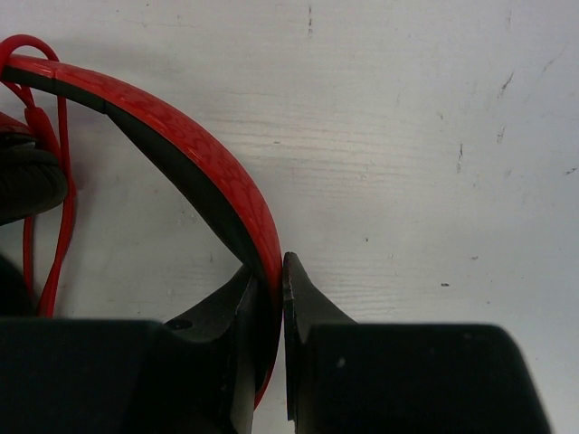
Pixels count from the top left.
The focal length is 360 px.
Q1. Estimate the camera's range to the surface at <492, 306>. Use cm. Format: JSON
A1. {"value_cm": 19.9}

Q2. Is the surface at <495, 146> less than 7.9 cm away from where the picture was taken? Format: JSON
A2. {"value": false}

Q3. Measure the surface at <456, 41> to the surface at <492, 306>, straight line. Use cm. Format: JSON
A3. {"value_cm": 14.5}

